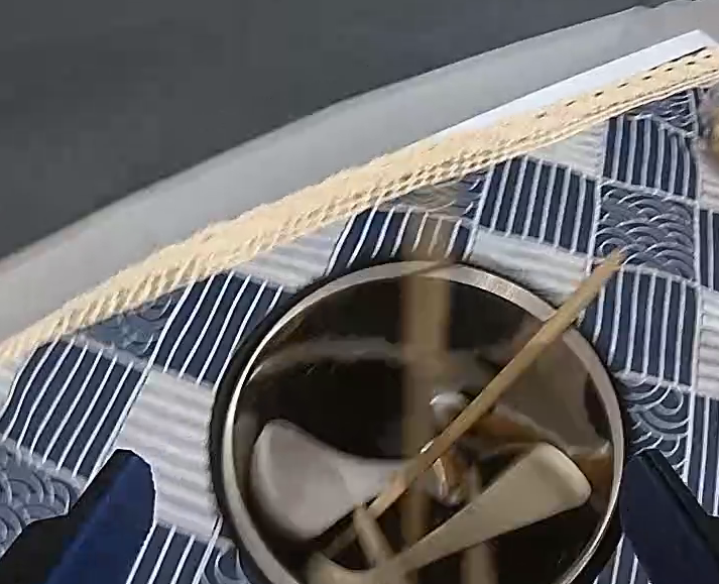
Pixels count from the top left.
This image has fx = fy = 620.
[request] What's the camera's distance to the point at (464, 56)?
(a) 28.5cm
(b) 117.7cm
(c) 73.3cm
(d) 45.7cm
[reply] (d) 45.7cm
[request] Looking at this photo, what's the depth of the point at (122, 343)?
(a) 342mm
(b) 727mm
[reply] (a) 342mm
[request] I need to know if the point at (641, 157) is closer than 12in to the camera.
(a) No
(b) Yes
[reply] (a) No
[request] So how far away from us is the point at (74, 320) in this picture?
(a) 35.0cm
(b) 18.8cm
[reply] (a) 35.0cm
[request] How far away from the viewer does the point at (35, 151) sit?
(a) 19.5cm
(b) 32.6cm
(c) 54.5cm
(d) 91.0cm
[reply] (b) 32.6cm
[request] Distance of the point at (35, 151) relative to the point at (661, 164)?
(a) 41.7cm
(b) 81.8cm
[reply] (a) 41.7cm
